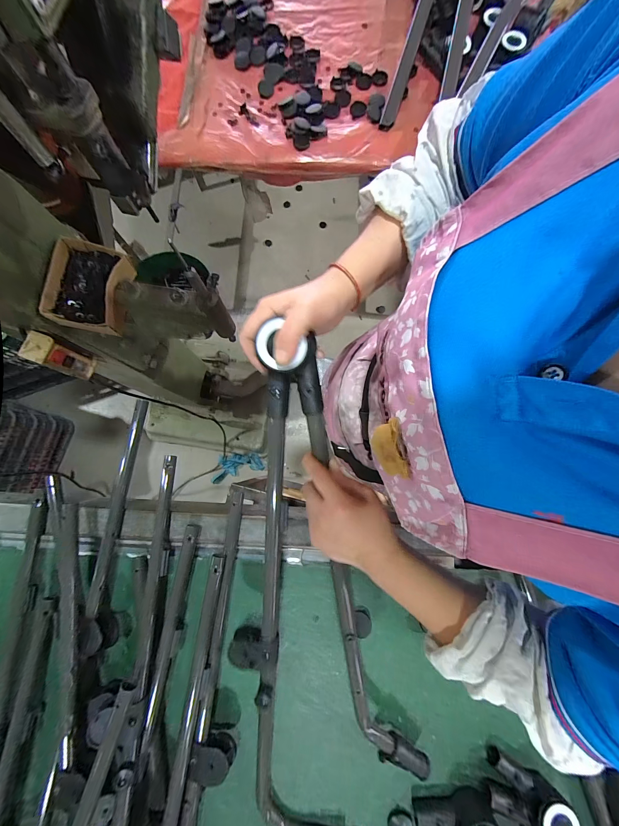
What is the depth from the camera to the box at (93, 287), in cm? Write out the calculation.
Opposite edges: (100, 245), (78, 330)
Actual span across the line of sight: about 14.0 cm
Span in the image = sqrt((100 - 78)^2 + (330 - 245)^2) = 88 px
Focal length: about 290 px
Depth = focal length * actual span / span in the image = 290 * 14.0 / 88 = 46.1 cm
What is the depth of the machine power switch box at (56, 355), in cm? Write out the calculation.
Opposite edges: (22, 343), (94, 369)
Actual span across the line of sight: about 14.4 cm
Span in the image = sqrt((94 - 22)^2 + (369 - 343)^2) = 77 px
Depth = focal length * actual span / span in the image = 290 * 14.4 / 77 = 54.2 cm
